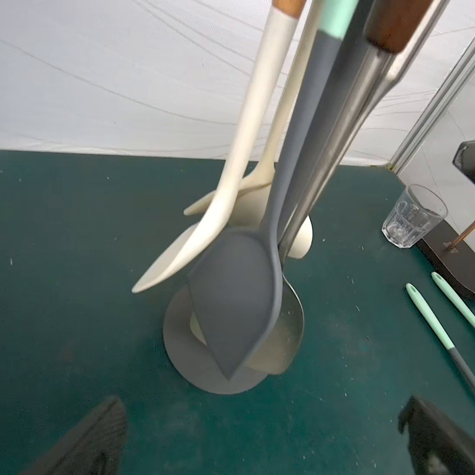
Query: how much sideways and how much vertical for the gripper to target the white spoon at [194, 240]
(1) left: 5.1 cm, up: 0.0 cm (2) right: 5.1 cm, up: 0.0 cm
Result: 1
Query: Approach-axis distance from fingertips to the white spoon at [194, 240], please.
(1) 58.5 cm (2) 27.1 cm (3) 12.5 cm
Result: 3
